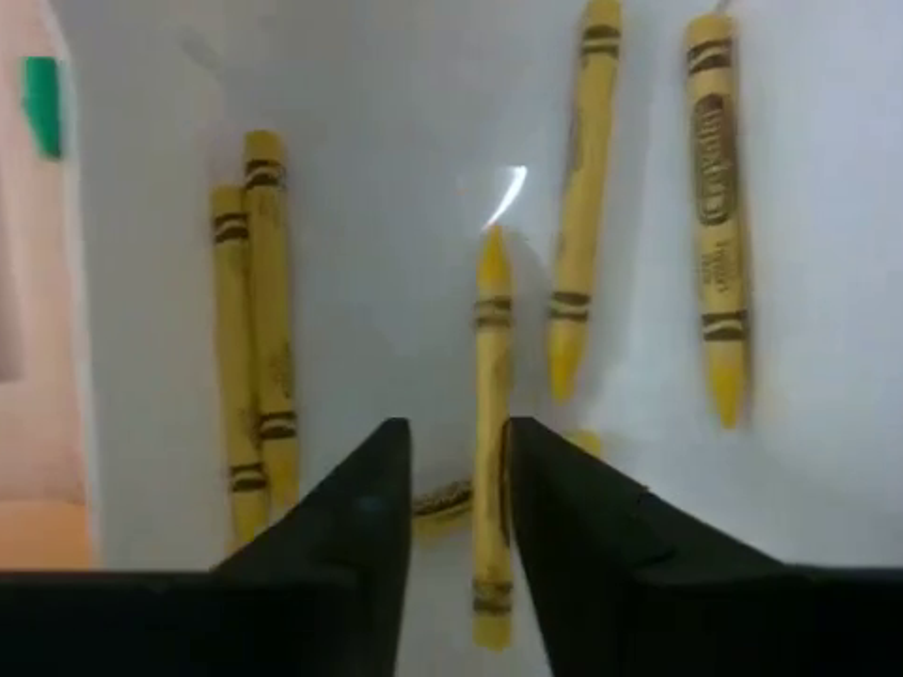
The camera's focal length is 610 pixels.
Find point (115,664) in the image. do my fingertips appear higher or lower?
higher
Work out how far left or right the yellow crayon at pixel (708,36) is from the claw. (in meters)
right: 0.056 m
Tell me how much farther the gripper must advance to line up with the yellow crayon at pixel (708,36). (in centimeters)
approx. 5.2 cm
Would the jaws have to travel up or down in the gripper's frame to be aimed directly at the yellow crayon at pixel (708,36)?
up
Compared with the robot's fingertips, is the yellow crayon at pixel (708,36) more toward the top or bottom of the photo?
top
